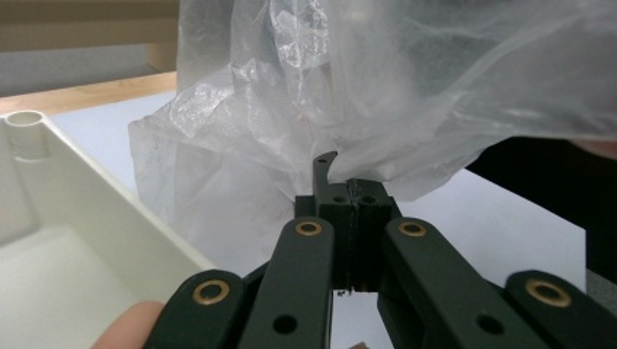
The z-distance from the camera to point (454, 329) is 4.9 cm.
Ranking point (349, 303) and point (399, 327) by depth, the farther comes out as point (349, 303).
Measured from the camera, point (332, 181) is 10.0 cm away.
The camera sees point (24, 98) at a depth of 37.2 cm.
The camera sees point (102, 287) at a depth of 19.4 cm.
